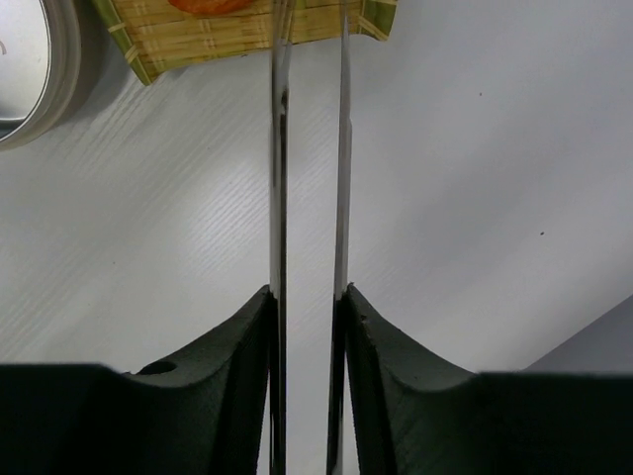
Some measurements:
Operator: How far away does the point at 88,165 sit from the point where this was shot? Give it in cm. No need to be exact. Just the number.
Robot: 23
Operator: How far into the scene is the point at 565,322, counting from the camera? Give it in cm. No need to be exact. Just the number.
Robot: 34
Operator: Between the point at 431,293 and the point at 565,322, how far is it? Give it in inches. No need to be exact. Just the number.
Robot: 5
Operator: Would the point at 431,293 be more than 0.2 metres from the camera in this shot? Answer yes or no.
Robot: Yes
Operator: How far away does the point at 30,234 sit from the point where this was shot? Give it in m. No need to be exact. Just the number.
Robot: 0.24
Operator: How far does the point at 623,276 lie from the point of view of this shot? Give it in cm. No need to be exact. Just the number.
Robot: 33
